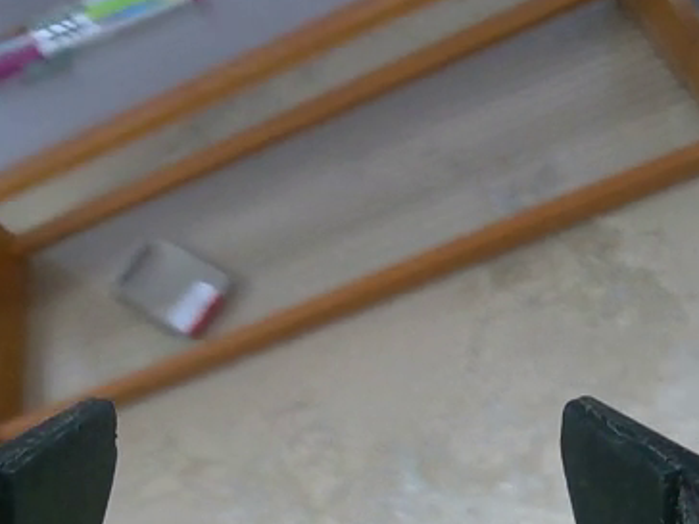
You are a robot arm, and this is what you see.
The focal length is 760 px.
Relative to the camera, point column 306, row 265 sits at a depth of 47.4 cm.
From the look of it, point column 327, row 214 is 49.3 cm from the camera.
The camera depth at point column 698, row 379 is 35.2 cm.
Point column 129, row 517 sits 41.3 cm from the camera.
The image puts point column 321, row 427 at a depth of 40.6 cm.
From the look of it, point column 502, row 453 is 36.3 cm from the camera.
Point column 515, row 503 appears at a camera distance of 34.7 cm.
